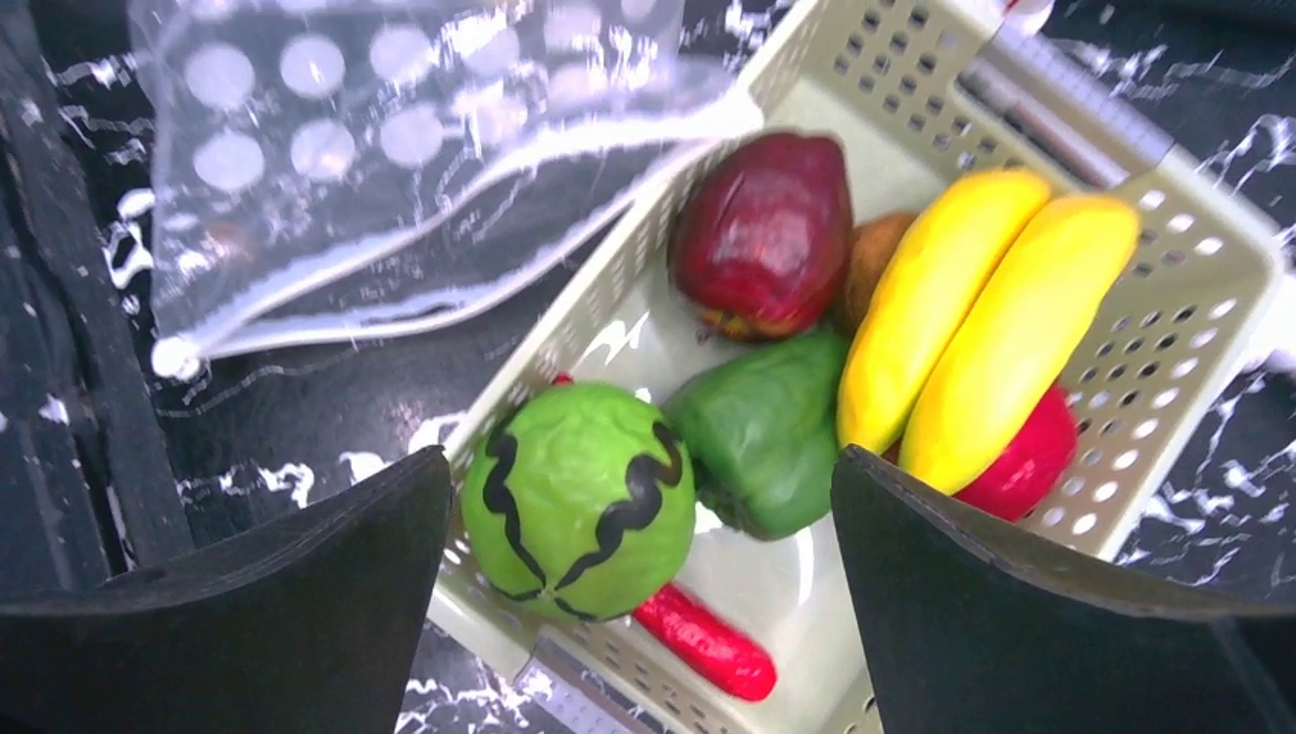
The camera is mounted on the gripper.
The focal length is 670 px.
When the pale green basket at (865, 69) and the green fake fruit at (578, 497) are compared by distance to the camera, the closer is the green fake fruit.
